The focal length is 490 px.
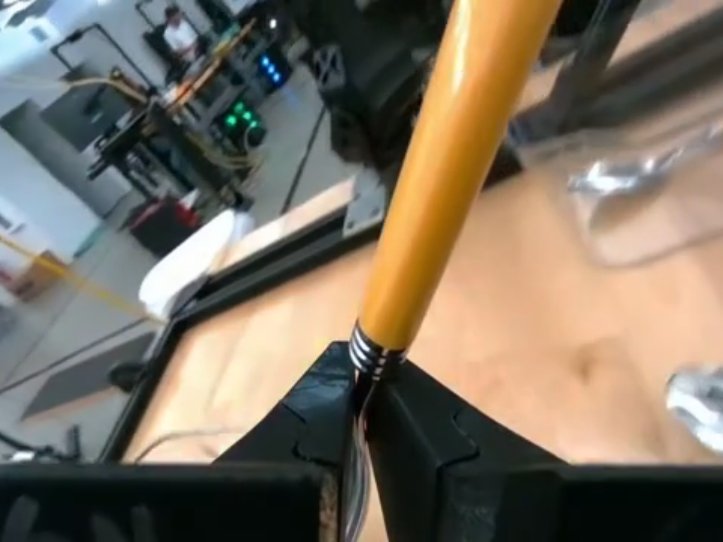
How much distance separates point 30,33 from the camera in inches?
167.18

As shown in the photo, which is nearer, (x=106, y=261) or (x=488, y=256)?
(x=488, y=256)

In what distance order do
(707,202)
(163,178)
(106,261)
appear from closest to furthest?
(707,202), (163,178), (106,261)

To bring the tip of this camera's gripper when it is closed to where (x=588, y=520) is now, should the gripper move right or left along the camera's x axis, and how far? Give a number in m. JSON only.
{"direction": "right", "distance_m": 0.017}

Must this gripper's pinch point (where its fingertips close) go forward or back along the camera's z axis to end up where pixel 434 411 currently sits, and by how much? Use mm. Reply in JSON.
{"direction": "back", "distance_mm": 38}

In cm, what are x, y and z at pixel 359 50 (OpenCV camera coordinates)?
(-0.3, -18.5, 41.1)

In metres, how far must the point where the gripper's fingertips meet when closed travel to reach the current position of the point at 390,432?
0.029

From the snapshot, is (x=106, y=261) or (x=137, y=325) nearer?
(x=137, y=325)

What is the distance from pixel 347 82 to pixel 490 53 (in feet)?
1.243

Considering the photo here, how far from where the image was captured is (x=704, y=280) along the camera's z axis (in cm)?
28.2

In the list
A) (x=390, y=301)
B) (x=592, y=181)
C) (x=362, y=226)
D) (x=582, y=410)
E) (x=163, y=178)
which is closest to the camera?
(x=390, y=301)

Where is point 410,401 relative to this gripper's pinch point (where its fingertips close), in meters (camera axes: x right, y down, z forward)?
(0.007, 0.000, -0.032)

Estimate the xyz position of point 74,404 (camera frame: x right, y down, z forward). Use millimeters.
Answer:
(-1850, 861, 2973)

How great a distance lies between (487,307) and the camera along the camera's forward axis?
361mm

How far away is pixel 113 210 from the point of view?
16.202ft

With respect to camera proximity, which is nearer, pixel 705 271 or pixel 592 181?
pixel 705 271

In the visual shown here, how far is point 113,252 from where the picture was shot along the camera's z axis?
4.957 m

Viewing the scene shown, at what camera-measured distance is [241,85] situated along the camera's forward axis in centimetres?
467.1

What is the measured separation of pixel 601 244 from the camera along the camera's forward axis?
34.0 centimetres

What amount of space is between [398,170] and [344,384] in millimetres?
424

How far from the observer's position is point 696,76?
0.402 metres

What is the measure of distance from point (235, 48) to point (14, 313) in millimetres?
3494

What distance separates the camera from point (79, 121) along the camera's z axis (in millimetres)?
3849

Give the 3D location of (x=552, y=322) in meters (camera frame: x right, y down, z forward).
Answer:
(0.120, 0.033, 0.320)

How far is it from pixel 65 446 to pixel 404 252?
320.2 centimetres

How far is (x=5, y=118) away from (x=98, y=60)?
1.041 meters
